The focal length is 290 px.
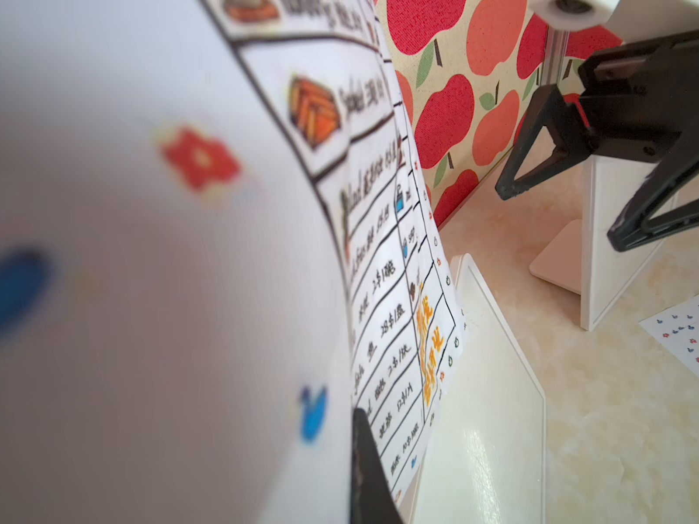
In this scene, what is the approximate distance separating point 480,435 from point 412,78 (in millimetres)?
463

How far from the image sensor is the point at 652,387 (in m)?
0.389

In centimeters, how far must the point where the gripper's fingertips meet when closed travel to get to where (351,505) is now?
3.5

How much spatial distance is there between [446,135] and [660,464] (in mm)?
535

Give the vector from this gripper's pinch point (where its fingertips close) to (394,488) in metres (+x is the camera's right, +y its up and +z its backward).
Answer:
(0.023, -0.059, -0.054)

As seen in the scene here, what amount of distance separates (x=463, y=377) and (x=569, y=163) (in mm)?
172

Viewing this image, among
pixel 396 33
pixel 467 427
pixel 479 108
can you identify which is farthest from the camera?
pixel 479 108

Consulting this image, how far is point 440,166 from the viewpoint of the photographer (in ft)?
1.950

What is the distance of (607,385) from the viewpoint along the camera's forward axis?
1.330 feet

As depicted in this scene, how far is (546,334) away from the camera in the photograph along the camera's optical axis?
18.33 inches

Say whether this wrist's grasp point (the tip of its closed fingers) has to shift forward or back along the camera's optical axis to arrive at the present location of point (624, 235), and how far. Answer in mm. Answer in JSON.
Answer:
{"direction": "forward", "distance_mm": 53}

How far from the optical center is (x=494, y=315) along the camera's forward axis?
0.922 feet

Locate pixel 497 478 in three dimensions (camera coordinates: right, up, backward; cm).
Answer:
(12.6, -17.3, -25.2)

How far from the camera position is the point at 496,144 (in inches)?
27.53

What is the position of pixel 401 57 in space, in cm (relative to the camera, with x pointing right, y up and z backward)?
(7.8, 28.8, -43.4)

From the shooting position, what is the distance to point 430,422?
190 mm

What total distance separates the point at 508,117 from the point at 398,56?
0.398 meters

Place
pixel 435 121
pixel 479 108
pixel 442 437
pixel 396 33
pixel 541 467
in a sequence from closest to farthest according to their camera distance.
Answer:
pixel 442 437, pixel 541 467, pixel 396 33, pixel 435 121, pixel 479 108

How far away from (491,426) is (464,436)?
1.99 inches

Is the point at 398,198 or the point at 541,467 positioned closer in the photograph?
the point at 398,198

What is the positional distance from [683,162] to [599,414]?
38.5 cm

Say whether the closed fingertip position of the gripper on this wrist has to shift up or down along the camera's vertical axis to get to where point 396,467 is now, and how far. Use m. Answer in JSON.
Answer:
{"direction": "down", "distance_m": 0.048}

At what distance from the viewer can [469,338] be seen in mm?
242

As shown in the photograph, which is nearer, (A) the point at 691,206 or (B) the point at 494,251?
(A) the point at 691,206

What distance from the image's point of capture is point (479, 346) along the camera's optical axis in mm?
254

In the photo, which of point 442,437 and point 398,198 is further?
point 442,437

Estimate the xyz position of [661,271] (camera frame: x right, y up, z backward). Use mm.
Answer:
(496, -14, -466)
